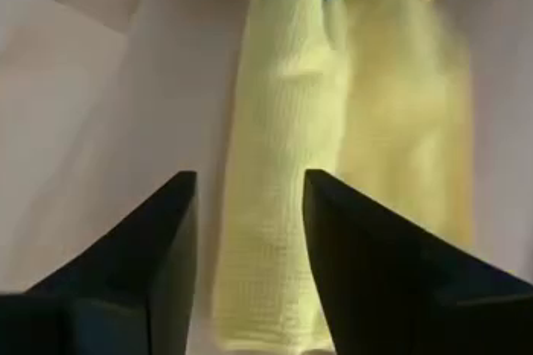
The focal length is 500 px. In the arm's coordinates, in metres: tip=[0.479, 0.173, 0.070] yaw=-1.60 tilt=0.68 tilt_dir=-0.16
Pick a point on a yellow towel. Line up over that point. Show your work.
Yellow towel: pixel (355, 105)
Where the gripper would land: (223, 211)
Error right in the picture ≈ 0.049 m
Error up in the picture ≈ 0.038 m
Picture right, in the arm's axes = (cos(yaw), sin(yaw)) = (cos(-1.60), sin(-1.60)) = (-0.029, -1.000)
Picture up, in the arm's axes = (-sin(yaw), cos(yaw)) = (1.000, -0.029)
Move = error right * picture right + error up * picture up = 0.049 * (-0.029, -1.000) + 0.038 * (1.000, -0.029) = (0.037, -0.050) m
New position = tip + move = (0.479, 0.173) + (0.037, -0.050) = (0.516, 0.123) m
Distance to move = sqrt(0.037^2 + (-0.050)^2) = 0.062 m
Lined up before the move (within 0.02 m)? 0.062 >= 0.02, so no
